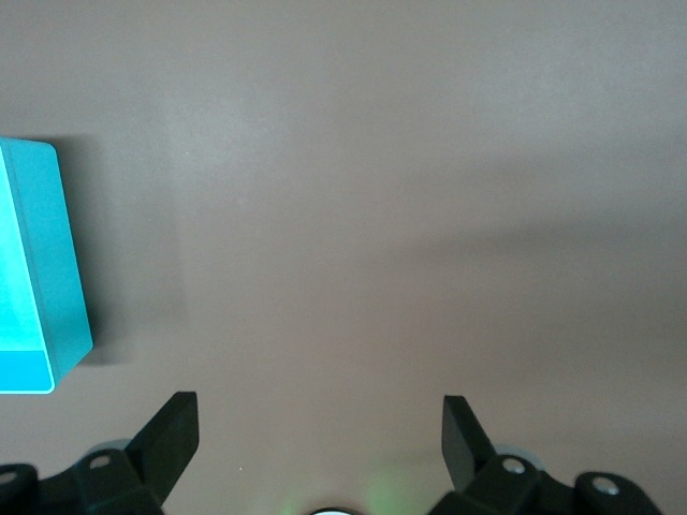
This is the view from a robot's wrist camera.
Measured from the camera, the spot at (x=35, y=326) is 0.613 metres away.
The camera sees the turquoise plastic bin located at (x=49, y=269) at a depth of 0.525 metres.
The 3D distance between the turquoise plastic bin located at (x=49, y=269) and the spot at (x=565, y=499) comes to 0.608 metres.
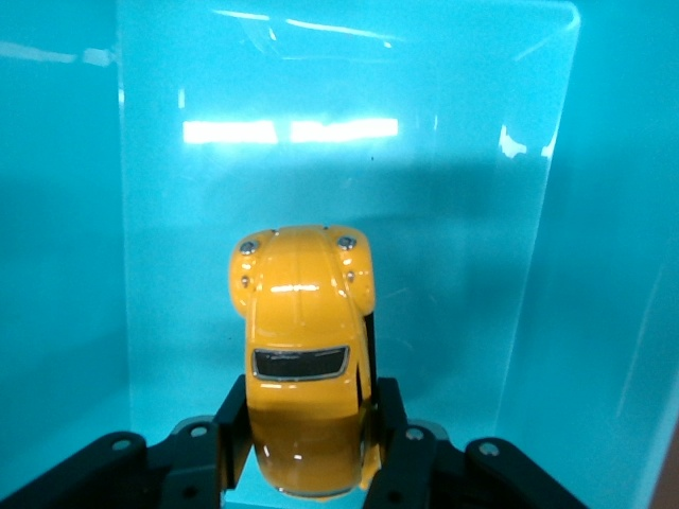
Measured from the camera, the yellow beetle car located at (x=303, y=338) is 0.127 metres away.
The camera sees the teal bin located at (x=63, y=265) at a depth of 0.184 metres.
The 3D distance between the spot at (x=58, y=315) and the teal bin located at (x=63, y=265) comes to 0.023 metres.
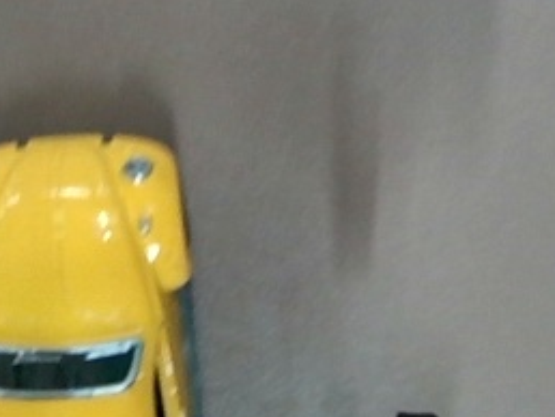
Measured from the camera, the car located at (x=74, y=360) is 0.153 metres away.
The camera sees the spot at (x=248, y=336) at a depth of 0.187 metres.
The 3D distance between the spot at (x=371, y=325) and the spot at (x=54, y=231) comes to 0.074 metres.
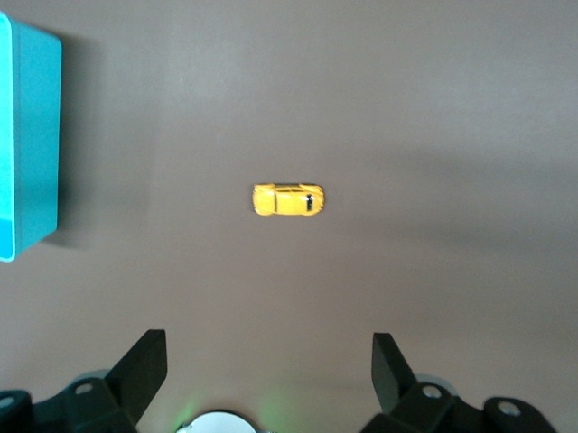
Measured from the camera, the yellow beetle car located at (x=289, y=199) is 0.525 metres away.
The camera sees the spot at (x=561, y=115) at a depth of 0.491 metres.
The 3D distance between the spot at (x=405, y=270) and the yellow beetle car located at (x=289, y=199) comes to 0.226 metres.
